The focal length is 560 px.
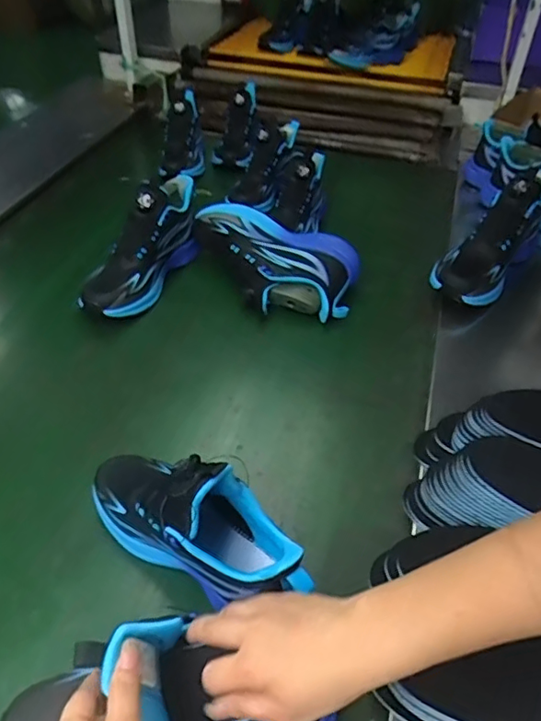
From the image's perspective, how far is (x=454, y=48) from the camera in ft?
5.28

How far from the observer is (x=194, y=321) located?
0.80 m

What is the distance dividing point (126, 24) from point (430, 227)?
911 millimetres

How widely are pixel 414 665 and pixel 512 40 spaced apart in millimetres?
1341

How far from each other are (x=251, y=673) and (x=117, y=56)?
1.55 m

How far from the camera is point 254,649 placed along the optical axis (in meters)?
0.34

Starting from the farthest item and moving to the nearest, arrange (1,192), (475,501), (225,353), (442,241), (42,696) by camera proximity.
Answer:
(1,192) → (442,241) → (225,353) → (475,501) → (42,696)

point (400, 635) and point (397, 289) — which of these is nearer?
point (400, 635)

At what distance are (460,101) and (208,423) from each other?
3.957ft

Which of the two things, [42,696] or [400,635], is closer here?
[400,635]

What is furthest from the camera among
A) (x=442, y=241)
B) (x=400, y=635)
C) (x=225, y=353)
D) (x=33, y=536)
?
(x=442, y=241)

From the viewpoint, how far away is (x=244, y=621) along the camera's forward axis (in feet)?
1.18

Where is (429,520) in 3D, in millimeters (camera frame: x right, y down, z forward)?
(160, 162, 560)

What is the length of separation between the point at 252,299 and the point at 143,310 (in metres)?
0.16

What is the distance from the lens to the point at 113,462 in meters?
0.57

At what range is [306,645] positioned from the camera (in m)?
0.33

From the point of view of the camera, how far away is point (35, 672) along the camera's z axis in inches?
19.03

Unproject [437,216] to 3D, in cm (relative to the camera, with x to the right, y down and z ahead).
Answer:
(38.8, -33.5, 129.2)

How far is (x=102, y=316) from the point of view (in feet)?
2.62

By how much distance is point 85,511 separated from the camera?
603 mm

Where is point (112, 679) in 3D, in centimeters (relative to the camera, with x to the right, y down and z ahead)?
(-9.9, 20.0, 34.9)

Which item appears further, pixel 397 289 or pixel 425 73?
pixel 425 73

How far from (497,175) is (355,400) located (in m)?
0.62
